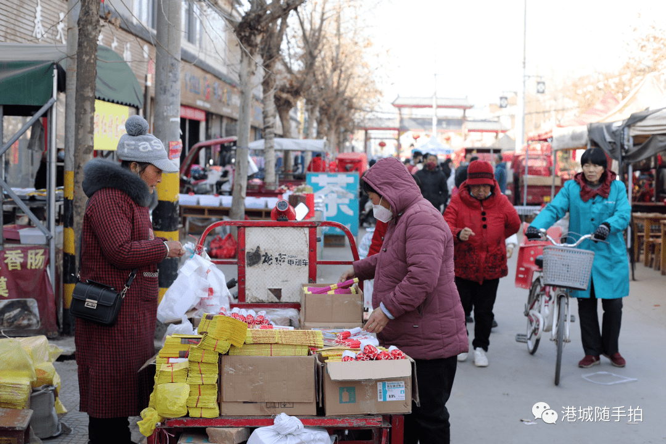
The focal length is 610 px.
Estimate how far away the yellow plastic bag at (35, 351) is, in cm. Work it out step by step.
Edge pixels: (17, 339), (47, 339)
Real size ≈ 20.3 cm
Apparent size = 47 − 17 = 30 px
Distance from the camera = focal length × real size ÷ apparent size = 610 × 20.3 ÷ 30 = 412.8 cm
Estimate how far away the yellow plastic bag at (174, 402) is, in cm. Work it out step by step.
Edge pixels: (172, 382), (172, 417)
Real size ≈ 16.5 cm
Apparent size = 417 − 382 = 35 px
Distance from the camera = focal length × real size ÷ apparent size = 610 × 16.5 ÷ 35 = 287.6 cm
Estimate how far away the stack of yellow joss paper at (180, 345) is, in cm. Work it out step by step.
Edge pixels: (158, 356), (201, 335)
Real size ≈ 25.0 cm
Apparent size = √((201 − 158)² + (356 − 335)²) = 48 px
Distance from the camera = focal length × real size ÷ apparent size = 610 × 25.0 ÷ 48 = 317.7 cm
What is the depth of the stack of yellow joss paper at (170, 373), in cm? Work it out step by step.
Edge pixels: (156, 374), (187, 372)
Real size ≈ 15.4 cm
Apparent size = √((187 − 156)² + (374 − 372)²) = 31 px
Distance from the camera = focal length × real size ÷ apparent size = 610 × 15.4 ÷ 31 = 303.0 cm
